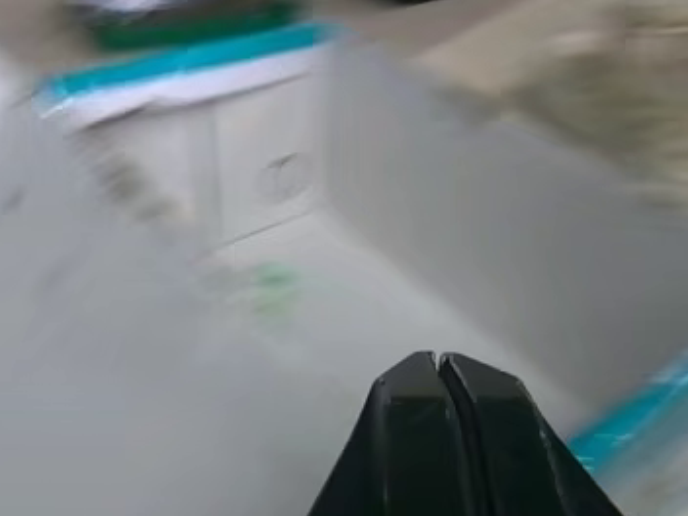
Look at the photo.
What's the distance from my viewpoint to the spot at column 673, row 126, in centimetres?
Roughly 36.8 cm.
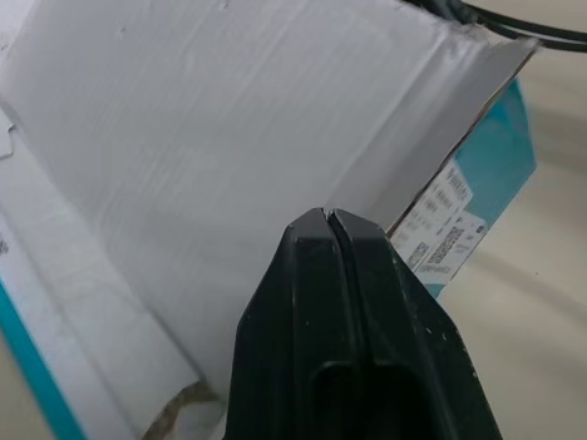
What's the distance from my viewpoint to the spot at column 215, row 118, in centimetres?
Roughly 14.4 cm.
